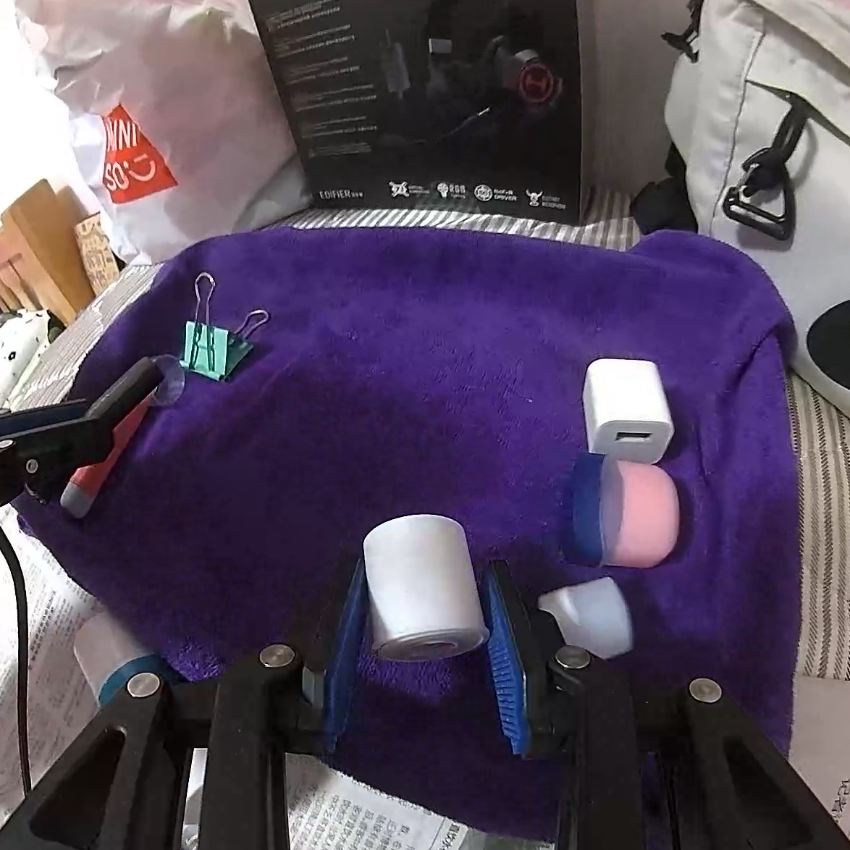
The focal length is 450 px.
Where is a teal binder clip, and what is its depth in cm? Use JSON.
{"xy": [210, 349], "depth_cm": 20.8}
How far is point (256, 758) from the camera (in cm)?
5.1
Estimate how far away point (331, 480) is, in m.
0.17
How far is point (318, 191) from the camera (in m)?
0.30
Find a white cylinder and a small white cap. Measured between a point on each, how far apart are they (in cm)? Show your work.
White cylinder: at (423, 588), depth ≈ 9.8 cm
Small white cap: at (594, 614), depth ≈ 10.4 cm
Gap across the image ≈ 4.5 cm
Depth gap = 10.4 - 9.8 = 0.6 cm
Total distance = √(gap across the image² + depth gap²) = √(4.5² + 0.6²) = 4.5 cm
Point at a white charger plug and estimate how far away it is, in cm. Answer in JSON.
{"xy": [625, 412], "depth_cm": 13.3}
